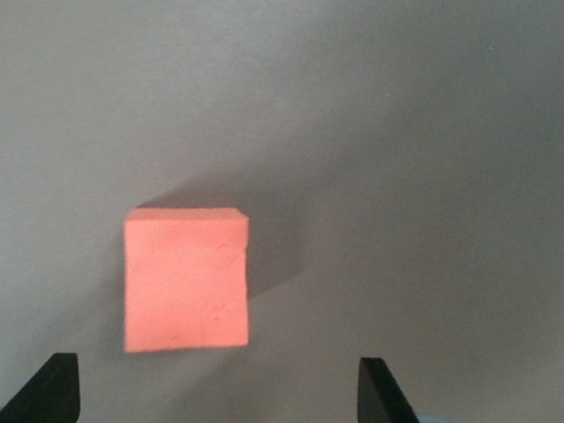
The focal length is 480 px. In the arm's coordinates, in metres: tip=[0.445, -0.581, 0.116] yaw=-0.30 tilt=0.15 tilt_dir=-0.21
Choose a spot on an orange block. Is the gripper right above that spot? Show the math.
Orange block: pixel (186, 292)
Where the gripper would land: (208, 328)
Error right in the picture ≈ -0.010 m
Error up in the picture ≈ 0.018 m
Picture right, in the arm's axes = (cos(yaw), sin(yaw)) = (cos(-0.30), sin(-0.30)) = (0.955, -0.296)
Picture up, in the arm's axes = (-sin(yaw), cos(yaw)) = (0.296, 0.955)
Move = error right · picture right + error up · picture up = -0.010 · (0.955, -0.296) + 0.018 · (0.296, 0.955) = (-0.004, 0.020) m
Goal = tip + move = (0.445, -0.581) + (-0.004, 0.020) = (0.441, -0.561) m
Distance to move = √((-0.004)² + 0.020²) = 0.02040 m
Lined up (within 0.02 m)? 0.02040 ≥ 0.02, so no
